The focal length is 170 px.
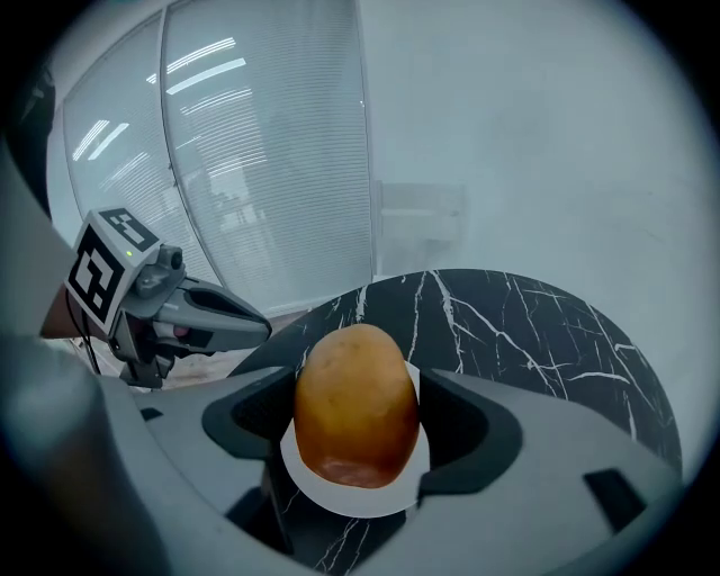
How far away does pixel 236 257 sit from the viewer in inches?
37.74

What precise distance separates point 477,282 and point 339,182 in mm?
903

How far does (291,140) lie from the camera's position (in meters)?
0.69

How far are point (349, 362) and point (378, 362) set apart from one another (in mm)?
13

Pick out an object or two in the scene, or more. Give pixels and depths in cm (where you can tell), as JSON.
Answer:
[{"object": "food", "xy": [356, 404], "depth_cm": 5.8}, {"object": "plate", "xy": [351, 500]}]

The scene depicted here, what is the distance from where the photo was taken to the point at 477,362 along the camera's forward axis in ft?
0.55

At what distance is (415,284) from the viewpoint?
11.58 inches

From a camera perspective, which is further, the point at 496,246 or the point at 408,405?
the point at 496,246

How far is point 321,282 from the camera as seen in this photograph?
3.967 feet

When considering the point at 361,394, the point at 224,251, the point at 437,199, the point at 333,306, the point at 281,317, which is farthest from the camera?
the point at 281,317

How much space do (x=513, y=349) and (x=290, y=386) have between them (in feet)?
0.84

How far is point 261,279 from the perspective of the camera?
108.4cm

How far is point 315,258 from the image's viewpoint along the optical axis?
1099 mm

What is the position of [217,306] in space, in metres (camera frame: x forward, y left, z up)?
(0.153, 0.155, -0.022)

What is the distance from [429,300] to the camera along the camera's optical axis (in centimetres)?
25.8

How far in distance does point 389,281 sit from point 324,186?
835mm

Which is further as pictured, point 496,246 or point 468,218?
point 468,218

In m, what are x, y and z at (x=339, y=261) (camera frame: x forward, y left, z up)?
(1.160, 0.143, 0.173)
